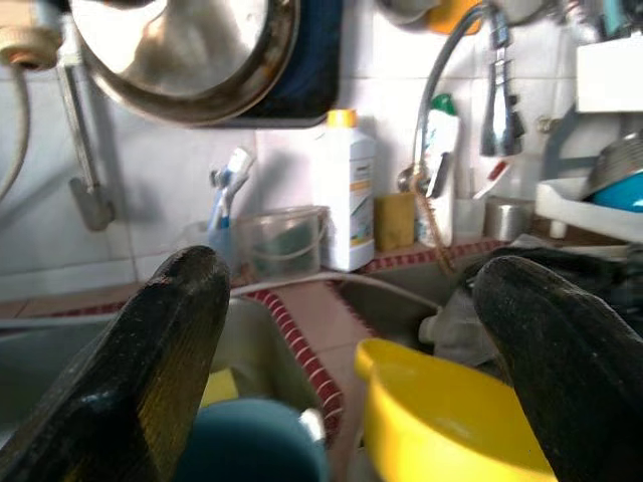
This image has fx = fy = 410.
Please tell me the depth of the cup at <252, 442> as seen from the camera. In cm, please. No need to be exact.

approximately 20 cm

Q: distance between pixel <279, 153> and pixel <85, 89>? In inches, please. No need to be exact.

approximately 10 in

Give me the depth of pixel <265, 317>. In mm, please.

approximately 503 mm

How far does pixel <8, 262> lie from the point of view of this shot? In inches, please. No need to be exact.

approximately 20 in

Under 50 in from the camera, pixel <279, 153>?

yes

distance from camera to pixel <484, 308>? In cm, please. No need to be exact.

approximately 10 cm

